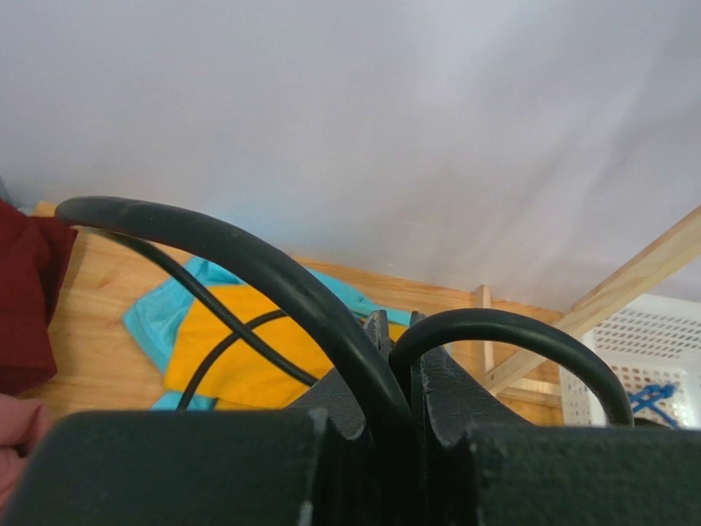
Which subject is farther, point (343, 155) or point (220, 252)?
point (343, 155)

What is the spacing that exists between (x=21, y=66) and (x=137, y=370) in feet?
0.908

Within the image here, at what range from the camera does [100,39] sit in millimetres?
389

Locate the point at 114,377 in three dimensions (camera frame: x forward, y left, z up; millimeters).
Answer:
(464, 218, -107)

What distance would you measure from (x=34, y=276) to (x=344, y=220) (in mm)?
286

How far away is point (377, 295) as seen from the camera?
58.4 cm

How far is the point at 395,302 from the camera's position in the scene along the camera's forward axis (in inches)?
22.99

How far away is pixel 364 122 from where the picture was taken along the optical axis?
42.1 cm

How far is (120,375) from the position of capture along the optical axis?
0.466 metres

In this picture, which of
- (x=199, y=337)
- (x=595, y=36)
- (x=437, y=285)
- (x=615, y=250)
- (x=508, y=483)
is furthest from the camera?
(x=437, y=285)

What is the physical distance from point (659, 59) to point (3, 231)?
0.581 metres

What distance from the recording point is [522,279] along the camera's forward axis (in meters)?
0.584

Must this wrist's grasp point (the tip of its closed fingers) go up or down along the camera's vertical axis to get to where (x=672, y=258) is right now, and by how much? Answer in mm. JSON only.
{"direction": "up", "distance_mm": 23}

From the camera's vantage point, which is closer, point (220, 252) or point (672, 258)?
point (220, 252)

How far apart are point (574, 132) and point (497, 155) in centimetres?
7.0

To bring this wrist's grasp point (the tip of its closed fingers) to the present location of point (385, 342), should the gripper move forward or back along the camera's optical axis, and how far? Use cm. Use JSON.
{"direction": "back", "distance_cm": 3.4}

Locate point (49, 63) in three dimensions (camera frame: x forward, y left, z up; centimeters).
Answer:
(41.1, 24.2, 16.1)

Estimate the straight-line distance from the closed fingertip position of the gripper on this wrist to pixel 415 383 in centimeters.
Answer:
5.8

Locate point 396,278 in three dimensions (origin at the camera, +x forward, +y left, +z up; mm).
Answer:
(604, -60, -20)

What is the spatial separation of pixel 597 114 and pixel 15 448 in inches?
21.43

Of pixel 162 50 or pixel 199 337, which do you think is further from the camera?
pixel 199 337

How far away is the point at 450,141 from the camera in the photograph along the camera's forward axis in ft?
1.403

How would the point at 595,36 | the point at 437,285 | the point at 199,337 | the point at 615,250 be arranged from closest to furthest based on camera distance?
the point at 595,36 < the point at 199,337 < the point at 615,250 < the point at 437,285

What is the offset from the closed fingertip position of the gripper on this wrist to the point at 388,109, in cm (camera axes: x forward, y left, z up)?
(26.0, -1.7, 15.2)

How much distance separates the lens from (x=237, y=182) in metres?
0.496

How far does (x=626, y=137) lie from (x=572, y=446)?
1.497ft

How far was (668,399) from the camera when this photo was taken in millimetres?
534
